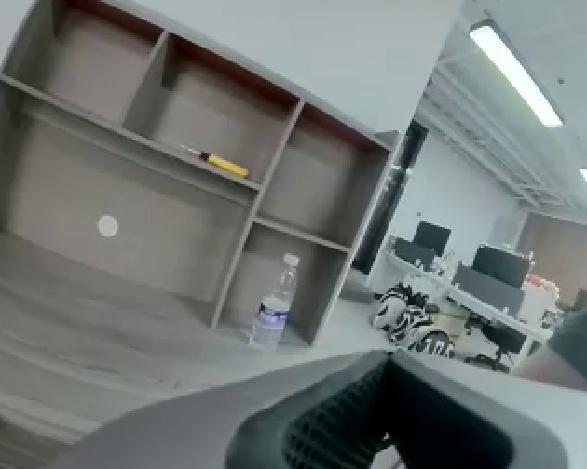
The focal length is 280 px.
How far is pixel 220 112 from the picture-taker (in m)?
0.643

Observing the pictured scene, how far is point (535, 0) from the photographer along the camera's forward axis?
106.1cm

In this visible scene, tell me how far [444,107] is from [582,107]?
1.735 metres

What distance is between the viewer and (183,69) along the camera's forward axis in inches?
23.47

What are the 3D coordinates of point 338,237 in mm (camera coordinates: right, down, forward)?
(114, 8, 731)

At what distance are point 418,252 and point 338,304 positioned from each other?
3.911 ft

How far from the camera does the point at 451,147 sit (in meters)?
3.671

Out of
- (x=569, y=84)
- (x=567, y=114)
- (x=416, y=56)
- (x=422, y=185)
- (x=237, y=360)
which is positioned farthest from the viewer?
(x=422, y=185)

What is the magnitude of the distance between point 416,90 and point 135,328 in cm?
93.4

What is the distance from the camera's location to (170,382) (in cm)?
43.6

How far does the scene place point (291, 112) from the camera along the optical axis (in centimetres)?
58.0

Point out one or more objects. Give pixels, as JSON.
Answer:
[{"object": "water bottle", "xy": [271, 304]}]

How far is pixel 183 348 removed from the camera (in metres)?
0.533

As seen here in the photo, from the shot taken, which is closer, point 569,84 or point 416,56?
point 416,56

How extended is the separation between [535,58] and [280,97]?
8.138 feet

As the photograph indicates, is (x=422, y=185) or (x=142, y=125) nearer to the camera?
(x=142, y=125)

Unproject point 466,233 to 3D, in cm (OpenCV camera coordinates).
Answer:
(282.8, 0.5, 403.2)

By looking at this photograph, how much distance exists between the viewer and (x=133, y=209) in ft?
2.150
